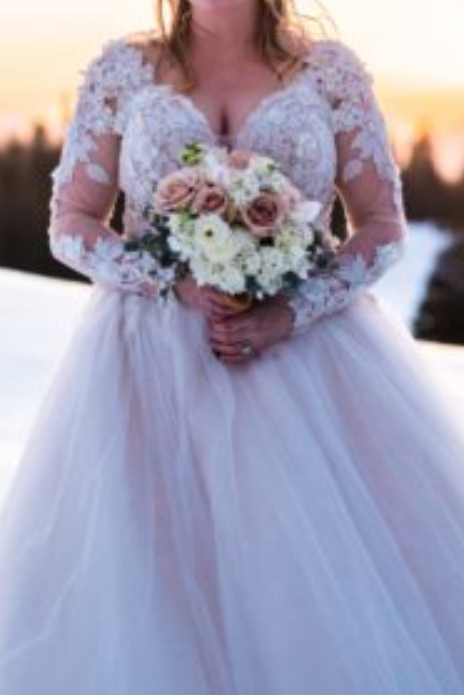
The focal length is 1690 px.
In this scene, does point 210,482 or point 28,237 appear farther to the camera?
point 28,237

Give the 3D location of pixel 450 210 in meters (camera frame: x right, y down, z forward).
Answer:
(5.31, -3.34, 41.11)

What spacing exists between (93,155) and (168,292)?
45cm

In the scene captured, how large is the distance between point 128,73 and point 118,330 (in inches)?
23.6

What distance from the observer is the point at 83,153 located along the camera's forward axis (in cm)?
386

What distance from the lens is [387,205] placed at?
3865 millimetres

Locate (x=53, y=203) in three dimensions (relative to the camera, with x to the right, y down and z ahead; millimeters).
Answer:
(-415, -336, 3923)

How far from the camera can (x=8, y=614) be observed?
139 inches

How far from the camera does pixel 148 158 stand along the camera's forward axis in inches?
147

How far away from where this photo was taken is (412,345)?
3839 mm

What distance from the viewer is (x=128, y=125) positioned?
12.4 feet

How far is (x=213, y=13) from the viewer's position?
3.82 metres

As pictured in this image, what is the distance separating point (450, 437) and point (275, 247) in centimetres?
60

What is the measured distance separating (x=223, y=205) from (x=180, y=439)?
1.65 ft

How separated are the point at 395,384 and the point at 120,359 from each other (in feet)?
1.96

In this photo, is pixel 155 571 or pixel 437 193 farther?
pixel 437 193

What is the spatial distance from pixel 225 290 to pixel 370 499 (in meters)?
0.53

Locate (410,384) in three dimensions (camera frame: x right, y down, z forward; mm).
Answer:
(389, 81, 3714)

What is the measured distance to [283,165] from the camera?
3.72 metres

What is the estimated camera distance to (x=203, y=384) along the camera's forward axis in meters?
3.58
